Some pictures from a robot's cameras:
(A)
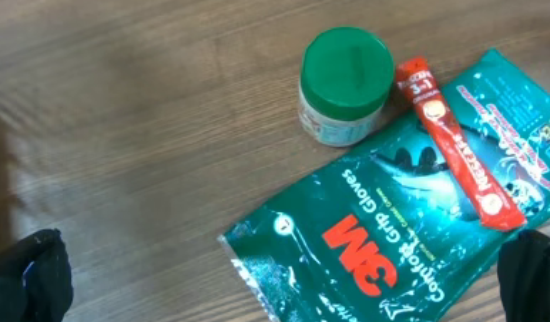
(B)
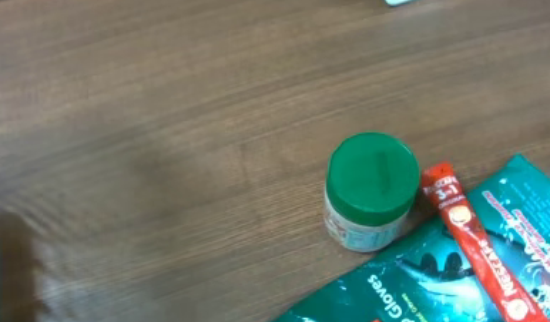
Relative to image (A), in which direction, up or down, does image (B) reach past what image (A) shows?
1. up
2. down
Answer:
1.
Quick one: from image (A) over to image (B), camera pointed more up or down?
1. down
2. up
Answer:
2.
